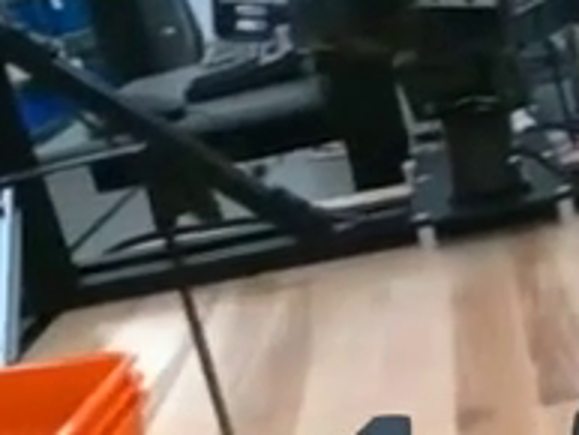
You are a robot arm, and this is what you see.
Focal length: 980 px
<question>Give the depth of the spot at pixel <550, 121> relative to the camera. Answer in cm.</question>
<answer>80.6 cm</answer>
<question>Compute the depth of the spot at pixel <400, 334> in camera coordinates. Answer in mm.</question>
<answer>602 mm</answer>
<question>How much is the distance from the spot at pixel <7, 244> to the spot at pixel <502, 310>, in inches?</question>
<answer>15.6 in</answer>
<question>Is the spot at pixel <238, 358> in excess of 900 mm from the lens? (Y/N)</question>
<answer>N</answer>
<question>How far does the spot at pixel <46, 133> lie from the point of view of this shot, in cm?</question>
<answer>81.4 cm</answer>
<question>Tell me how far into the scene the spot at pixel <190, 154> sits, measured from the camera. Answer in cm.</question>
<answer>77.5 cm</answer>
